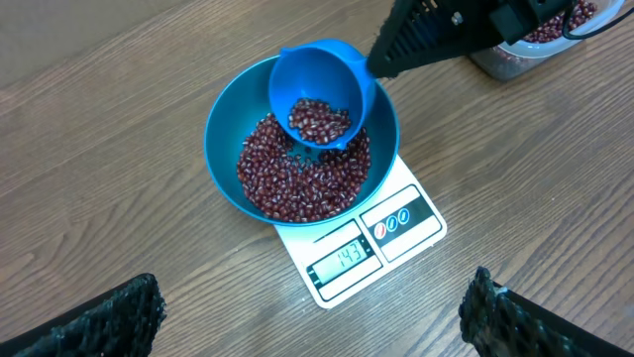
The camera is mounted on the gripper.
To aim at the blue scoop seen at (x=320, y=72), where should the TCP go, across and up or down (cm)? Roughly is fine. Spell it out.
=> right zero centimetres and up three centimetres
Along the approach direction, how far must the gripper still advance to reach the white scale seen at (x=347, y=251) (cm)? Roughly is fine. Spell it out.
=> nineteen centimetres
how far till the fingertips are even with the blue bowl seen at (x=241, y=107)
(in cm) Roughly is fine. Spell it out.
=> twenty-four centimetres
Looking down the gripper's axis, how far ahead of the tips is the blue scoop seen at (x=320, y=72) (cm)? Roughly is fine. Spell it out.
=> twenty-one centimetres
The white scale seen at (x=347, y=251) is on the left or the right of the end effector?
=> right
